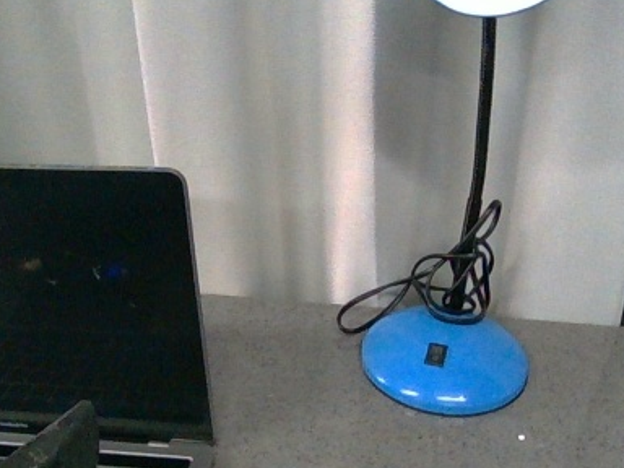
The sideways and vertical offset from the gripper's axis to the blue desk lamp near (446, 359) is 10.8 cm to the right and 24.6 cm down.
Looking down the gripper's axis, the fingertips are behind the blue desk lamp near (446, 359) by 33.8 cm.
